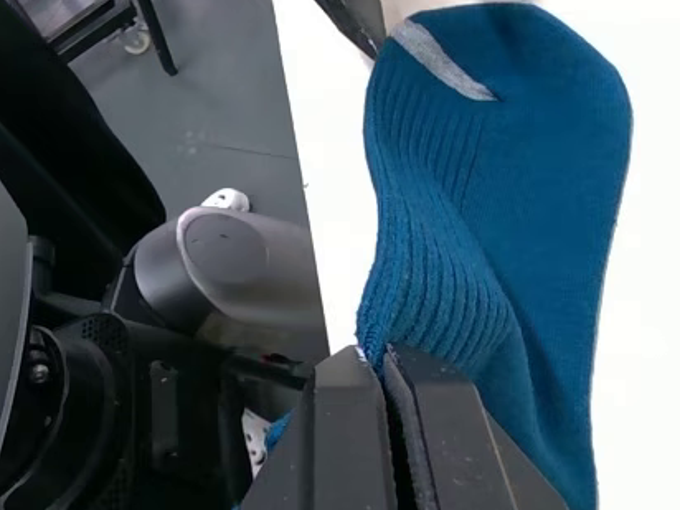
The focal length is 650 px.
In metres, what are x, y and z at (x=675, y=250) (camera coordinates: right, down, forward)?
(0.083, -0.001, 0.160)

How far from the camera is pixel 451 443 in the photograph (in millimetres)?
66

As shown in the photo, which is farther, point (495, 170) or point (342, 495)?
point (495, 170)

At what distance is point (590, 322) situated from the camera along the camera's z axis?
0.153 m

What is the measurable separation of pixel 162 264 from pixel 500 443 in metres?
0.339

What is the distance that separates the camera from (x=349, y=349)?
0.089 metres

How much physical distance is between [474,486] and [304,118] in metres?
0.202

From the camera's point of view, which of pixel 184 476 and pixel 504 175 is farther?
pixel 184 476

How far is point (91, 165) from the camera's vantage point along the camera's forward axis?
0.811m

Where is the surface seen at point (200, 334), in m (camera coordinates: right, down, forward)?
(-0.085, 0.048, 0.388)

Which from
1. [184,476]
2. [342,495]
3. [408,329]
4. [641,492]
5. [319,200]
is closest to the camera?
[342,495]

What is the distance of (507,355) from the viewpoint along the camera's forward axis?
126 millimetres

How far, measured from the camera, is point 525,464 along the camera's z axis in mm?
66

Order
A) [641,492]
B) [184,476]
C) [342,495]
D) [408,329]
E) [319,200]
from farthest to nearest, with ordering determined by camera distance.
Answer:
[184,476] → [319,200] → [641,492] → [408,329] → [342,495]

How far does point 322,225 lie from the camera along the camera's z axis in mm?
213

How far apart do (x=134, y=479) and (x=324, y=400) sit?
0.807ft

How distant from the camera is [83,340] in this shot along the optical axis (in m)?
0.310

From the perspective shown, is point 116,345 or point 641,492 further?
point 116,345

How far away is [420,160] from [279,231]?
29.2cm

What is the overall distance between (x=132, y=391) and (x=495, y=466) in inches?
10.44

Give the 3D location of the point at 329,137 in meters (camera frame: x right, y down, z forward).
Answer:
(-0.004, -0.042, 0.234)

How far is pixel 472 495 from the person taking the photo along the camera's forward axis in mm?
61

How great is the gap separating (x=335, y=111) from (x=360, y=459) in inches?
7.50
